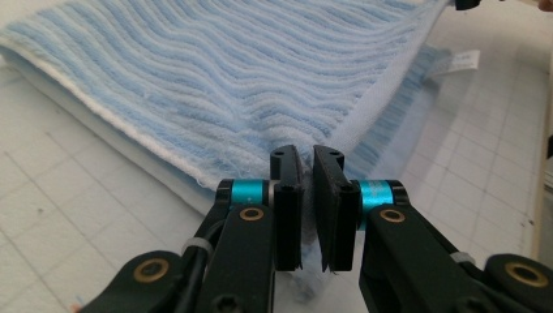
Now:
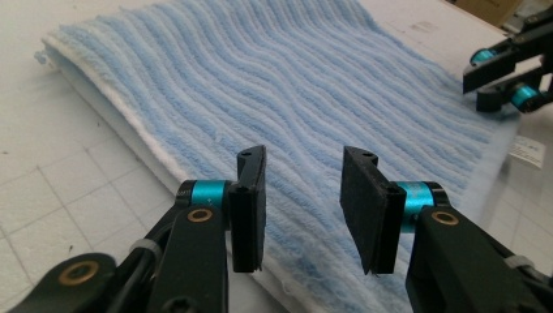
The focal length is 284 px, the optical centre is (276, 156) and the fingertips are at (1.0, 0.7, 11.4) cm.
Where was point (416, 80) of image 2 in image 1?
[347, 25]
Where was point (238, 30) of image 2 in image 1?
[169, 4]
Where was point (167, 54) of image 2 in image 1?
[99, 30]
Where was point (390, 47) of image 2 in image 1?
[321, 1]
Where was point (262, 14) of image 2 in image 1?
out of view
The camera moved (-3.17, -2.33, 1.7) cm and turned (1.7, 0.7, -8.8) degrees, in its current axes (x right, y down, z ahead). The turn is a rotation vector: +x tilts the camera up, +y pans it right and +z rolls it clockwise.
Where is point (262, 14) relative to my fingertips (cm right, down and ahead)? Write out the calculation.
Match in image 1: out of view, so can't triangulate
Depth ≈ 23.5 cm
Right of the camera = (x − centre x) × depth ÷ focal length = (262 − 276) × 23.5 ÷ 284 = -1.2 cm
Down from the camera = (y − centre y) × depth ÷ focal length = (14 − 156) × 23.5 ÷ 284 = -11.8 cm
Offset = (right, down, depth) − fingertips = (-1.2, -11.8, 23.5) − (1.0, 0.7, 11.4) = (-2.2, -12.5, 12.1) cm
Between the fingers? no
